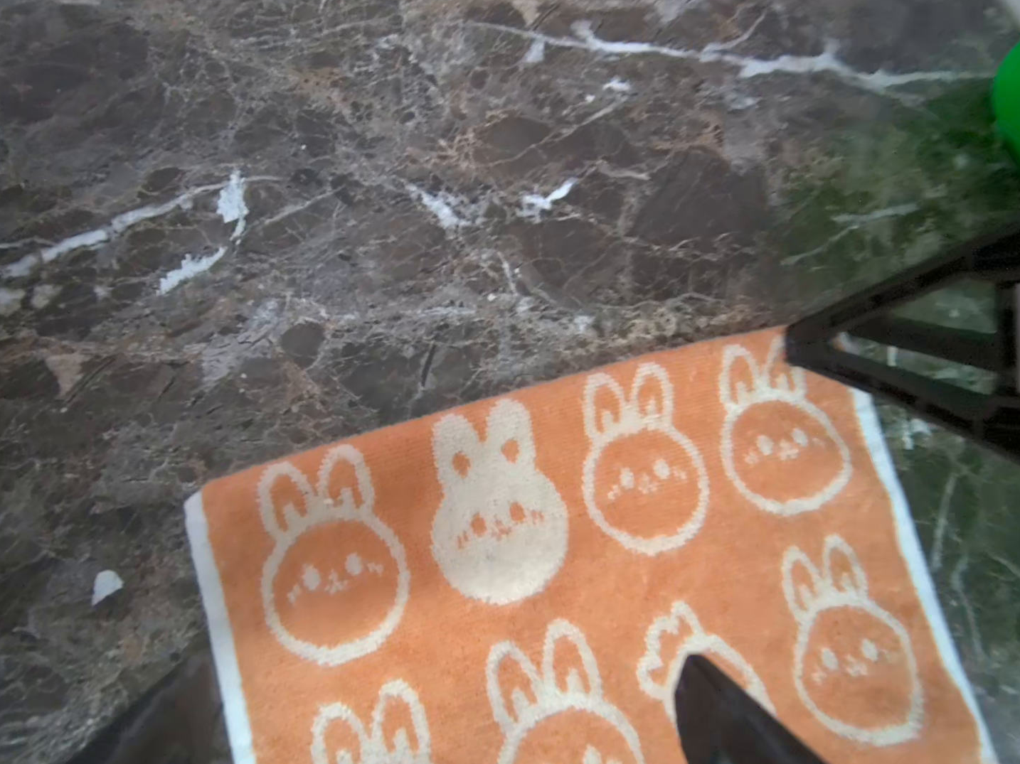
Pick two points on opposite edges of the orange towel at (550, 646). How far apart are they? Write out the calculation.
Actual size ≈ 26.5 cm
Opposite edges: (226, 709), (927, 575)
Size in pixels = √((927 − 226)² + (709 − 575)²) = 714 px
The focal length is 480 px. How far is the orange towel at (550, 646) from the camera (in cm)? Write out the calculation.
Depth = focal length × actual size ÷ size in pixels = 480 × 26.5 ÷ 714 = 17.8 cm
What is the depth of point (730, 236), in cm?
21.6
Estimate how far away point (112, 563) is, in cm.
16.3
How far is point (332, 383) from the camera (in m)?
0.184
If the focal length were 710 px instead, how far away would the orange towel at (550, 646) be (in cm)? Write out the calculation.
Depth = focal length × actual size ÷ size in pixels = 710 × 26.5 ÷ 714 = 26.4 cm
